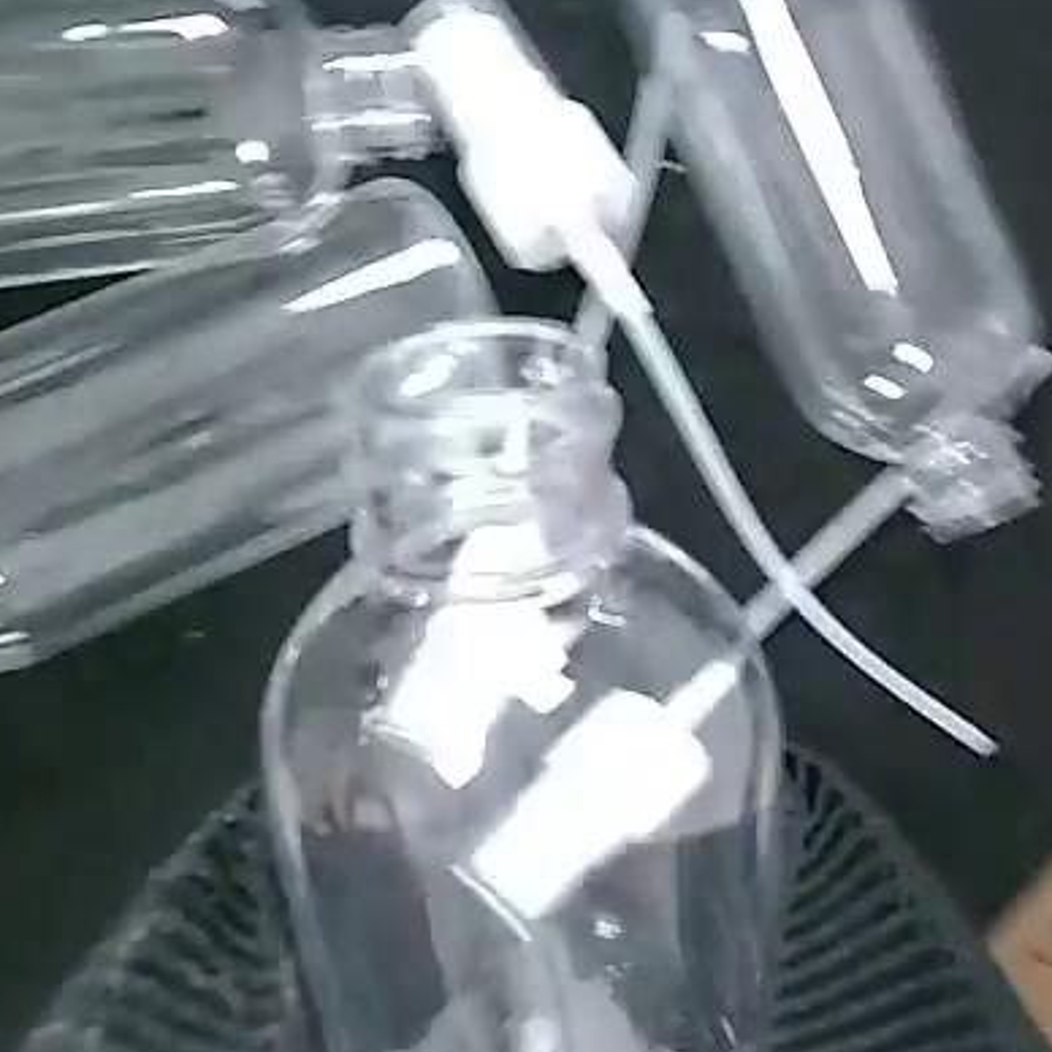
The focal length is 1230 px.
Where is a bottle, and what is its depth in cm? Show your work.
Pixel: (142, 440)
Edges: (51, 314), (172, 598)
Span in pixels = sqrt((172 - 51)**2 + (598 - 314)**2) = 309 px
True span ~ 4.5 cm
Distance = focal length * true span / span in pixels = 1230 * 4.5 / 309 = 17.9 cm
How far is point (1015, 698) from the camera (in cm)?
22.5
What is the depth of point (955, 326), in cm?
19.9
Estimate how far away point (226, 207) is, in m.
0.185
